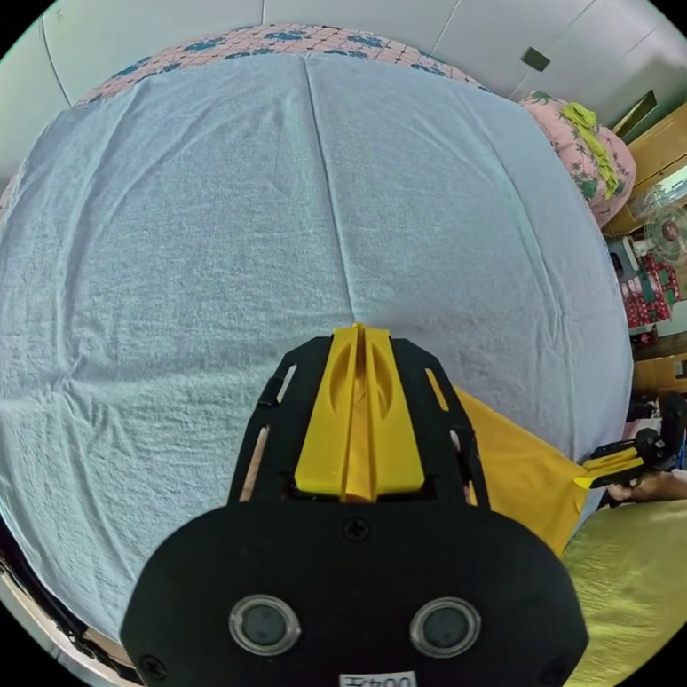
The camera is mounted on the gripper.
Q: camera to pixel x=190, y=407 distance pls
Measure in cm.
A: 17.6 cm.
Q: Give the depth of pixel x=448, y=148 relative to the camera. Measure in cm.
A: 26.8 cm.
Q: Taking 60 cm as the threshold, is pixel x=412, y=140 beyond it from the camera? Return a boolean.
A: False
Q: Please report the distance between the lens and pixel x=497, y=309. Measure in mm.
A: 240 mm.
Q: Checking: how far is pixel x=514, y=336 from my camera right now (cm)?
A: 23.9 cm.
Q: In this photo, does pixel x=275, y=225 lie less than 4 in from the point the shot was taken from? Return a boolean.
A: False
